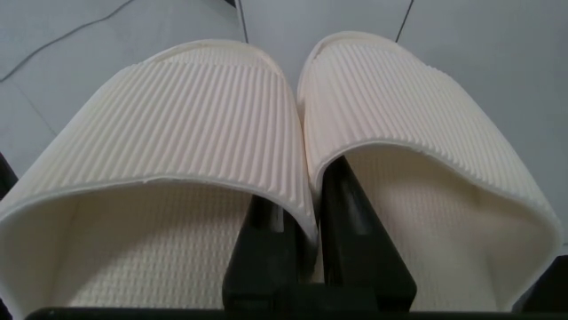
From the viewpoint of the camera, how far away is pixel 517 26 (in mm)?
231

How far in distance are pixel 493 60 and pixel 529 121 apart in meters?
0.069

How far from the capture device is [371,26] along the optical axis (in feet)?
1.102

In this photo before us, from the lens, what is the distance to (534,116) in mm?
264

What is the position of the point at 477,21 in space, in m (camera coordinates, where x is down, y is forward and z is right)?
(-0.119, 0.250, 0.171)

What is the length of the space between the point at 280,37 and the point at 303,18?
0.077 m

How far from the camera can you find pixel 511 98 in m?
0.268

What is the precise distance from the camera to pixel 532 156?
11.37 inches

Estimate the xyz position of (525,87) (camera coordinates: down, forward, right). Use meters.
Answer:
(-0.063, 0.254, 0.217)

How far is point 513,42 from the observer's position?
240 mm

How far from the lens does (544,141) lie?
0.271 m

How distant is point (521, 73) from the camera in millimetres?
250

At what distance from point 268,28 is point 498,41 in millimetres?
340

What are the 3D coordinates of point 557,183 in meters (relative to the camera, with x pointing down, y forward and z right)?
(0.026, 0.287, 0.278)

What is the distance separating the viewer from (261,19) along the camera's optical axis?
0.483m

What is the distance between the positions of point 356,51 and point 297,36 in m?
0.331

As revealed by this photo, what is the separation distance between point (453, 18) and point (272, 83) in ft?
0.752

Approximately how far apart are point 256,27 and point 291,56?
87mm
